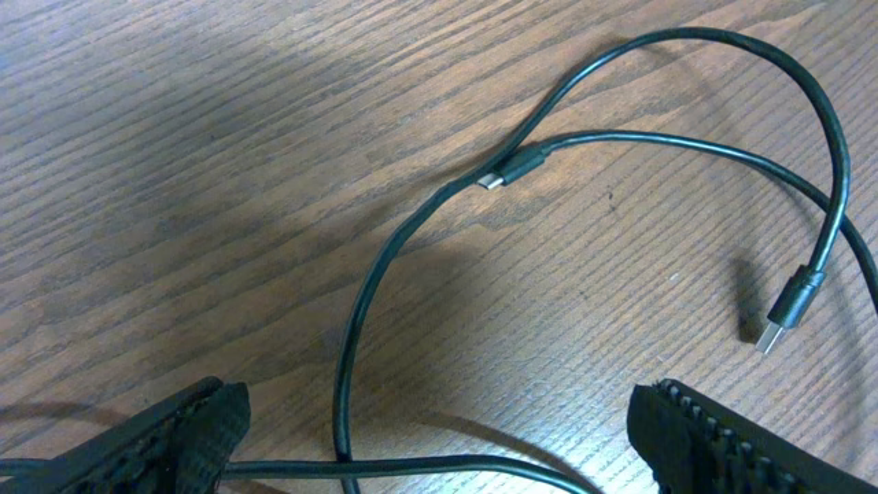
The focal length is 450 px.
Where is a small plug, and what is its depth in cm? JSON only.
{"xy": [803, 286], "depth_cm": 16.2}
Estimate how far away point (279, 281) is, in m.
0.166
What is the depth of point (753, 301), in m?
0.179
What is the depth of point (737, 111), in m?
0.202
